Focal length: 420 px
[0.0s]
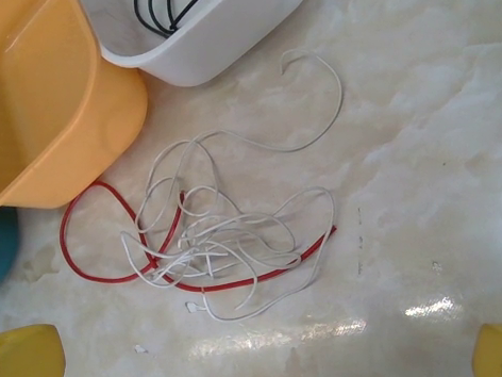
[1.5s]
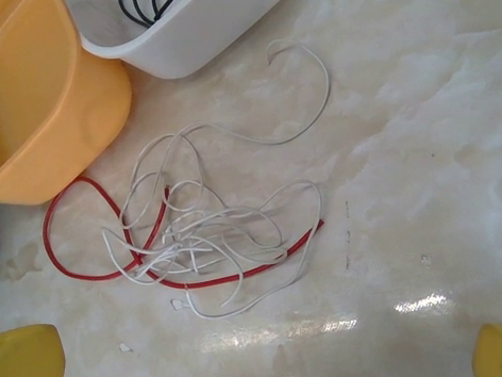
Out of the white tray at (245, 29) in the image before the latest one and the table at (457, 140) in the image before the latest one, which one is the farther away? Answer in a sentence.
As for the white tray at (245, 29) in the image before the latest one and the table at (457, 140) in the image before the latest one, the farther away is the white tray.

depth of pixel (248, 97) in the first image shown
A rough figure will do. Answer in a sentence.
The camera depth at pixel (248, 97) in the first image shown is 0.29 meters.

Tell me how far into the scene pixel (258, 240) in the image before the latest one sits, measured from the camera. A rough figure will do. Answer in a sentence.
The range from the camera to pixel (258, 240) in the image before the latest one is 0.26 meters.

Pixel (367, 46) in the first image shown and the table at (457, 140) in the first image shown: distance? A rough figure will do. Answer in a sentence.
Measured in 3D, the distance from pixel (367, 46) in the first image shown to the table at (457, 140) in the first image shown is 0.08 meters.

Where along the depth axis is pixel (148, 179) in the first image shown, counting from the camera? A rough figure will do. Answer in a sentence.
The z-distance from the camera to pixel (148, 179) in the first image shown is 0.32 meters.

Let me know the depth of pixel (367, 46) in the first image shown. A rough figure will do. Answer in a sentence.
Measured from the camera, pixel (367, 46) in the first image shown is 0.26 meters away.

